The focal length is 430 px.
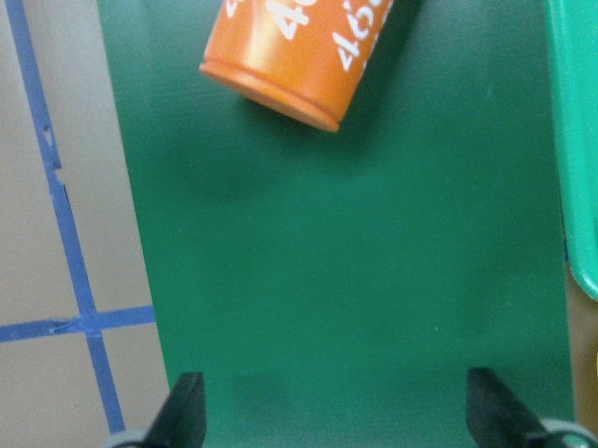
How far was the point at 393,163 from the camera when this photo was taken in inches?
5.98

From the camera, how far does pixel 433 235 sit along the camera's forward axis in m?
0.153

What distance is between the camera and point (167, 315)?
166 mm

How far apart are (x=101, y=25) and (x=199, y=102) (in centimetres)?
4.4

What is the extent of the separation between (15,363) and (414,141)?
0.853ft

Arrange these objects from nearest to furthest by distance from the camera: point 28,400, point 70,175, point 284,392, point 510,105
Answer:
point 510,105, point 284,392, point 70,175, point 28,400

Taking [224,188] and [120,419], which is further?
[120,419]

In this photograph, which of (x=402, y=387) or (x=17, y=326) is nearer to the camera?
(x=402, y=387)

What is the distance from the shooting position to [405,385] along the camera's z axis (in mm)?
161

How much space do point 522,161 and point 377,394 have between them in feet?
0.322

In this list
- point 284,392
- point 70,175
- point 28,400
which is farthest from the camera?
point 28,400

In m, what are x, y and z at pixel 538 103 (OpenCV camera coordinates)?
(0.079, -0.040, 0.144)

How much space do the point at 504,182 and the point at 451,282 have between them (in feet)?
0.128

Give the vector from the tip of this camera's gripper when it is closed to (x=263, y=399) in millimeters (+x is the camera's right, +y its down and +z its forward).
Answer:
(-26, 10, 7)

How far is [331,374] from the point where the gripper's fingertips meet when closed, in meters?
0.003

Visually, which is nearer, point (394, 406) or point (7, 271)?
point (394, 406)

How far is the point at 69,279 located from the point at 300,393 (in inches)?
6.20

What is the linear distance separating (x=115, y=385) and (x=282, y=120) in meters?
0.192

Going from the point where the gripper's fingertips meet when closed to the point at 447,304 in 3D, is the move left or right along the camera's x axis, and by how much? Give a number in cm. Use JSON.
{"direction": "right", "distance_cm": 4.1}

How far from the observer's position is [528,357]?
155mm

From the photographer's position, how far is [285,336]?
0.163 meters

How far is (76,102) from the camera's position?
0.233 m

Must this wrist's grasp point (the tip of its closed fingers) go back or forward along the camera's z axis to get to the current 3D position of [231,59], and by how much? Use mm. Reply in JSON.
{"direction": "back", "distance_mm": 38}

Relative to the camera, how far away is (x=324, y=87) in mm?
124

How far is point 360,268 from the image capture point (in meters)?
0.158

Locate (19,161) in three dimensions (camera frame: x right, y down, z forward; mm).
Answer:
(-157, -35, 241)

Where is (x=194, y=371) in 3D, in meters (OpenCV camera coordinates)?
(-0.041, 0.057, 0.168)
